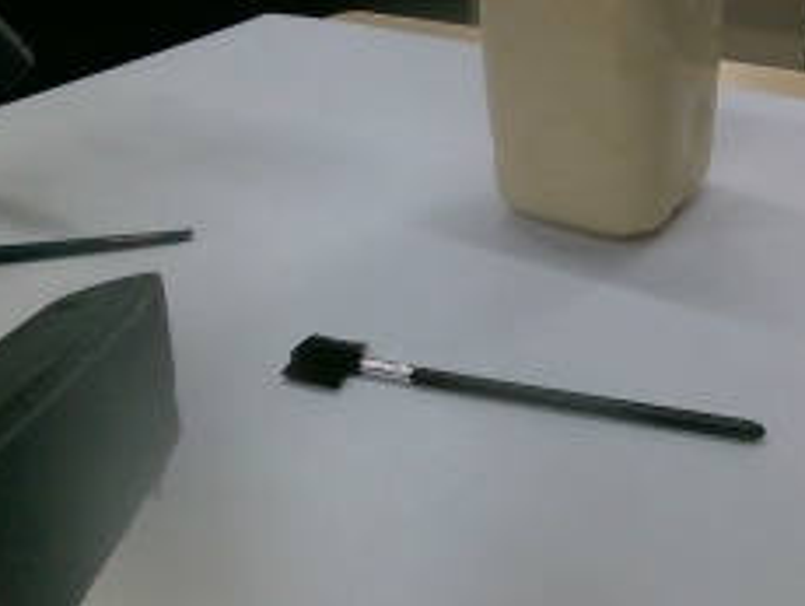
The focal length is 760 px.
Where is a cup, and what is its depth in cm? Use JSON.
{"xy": [600, 78], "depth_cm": 28.6}
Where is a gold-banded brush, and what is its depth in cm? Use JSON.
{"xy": [19, 250], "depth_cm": 36.2}
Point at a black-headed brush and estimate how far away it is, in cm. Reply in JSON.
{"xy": [519, 394], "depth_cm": 25.1}
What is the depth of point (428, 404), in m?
0.25
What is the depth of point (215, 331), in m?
0.30
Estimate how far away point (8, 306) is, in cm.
32.8
